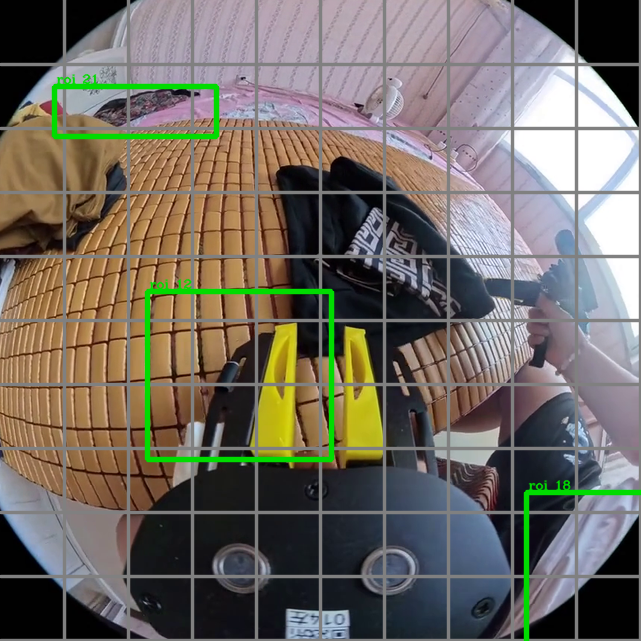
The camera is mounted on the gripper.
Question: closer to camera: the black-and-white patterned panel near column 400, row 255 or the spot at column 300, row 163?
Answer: the black-and-white patterned panel near column 400, row 255

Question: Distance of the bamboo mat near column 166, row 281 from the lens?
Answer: 8 inches

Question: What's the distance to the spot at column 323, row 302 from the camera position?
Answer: 9 inches

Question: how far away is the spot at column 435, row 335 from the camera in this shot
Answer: 11 inches

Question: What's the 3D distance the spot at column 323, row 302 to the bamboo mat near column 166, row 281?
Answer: 7 inches

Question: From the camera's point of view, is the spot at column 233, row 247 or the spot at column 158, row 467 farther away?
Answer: the spot at column 233, row 247

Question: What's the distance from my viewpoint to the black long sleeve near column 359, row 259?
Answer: 10 inches

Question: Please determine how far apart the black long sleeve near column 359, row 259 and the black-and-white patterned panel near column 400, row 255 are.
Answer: 3 inches

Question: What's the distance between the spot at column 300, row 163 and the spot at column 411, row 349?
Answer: 17 inches

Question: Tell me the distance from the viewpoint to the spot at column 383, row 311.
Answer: 10 inches

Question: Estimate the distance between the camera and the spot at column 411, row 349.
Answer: 10 inches

